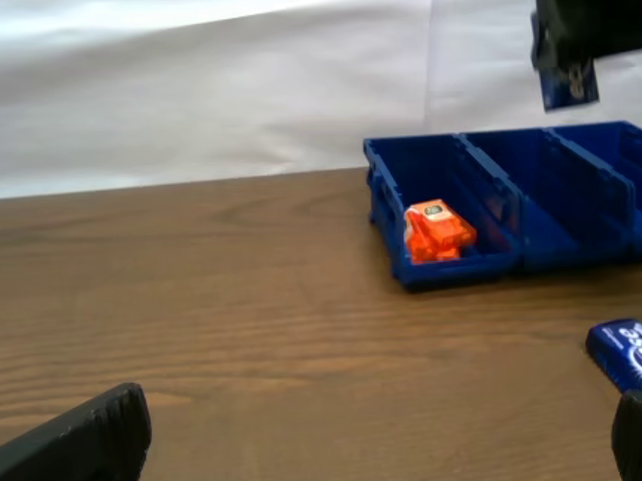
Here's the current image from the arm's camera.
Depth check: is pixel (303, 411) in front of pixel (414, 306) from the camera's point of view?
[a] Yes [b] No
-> a
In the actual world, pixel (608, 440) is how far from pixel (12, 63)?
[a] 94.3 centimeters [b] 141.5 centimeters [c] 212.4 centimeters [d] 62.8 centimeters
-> d
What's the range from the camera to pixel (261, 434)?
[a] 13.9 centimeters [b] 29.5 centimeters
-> b
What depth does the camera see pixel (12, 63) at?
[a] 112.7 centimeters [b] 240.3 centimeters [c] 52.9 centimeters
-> c
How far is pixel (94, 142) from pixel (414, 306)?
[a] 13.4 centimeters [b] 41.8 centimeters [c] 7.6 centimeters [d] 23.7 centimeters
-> b
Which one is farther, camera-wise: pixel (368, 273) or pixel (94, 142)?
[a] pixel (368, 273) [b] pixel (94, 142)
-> b
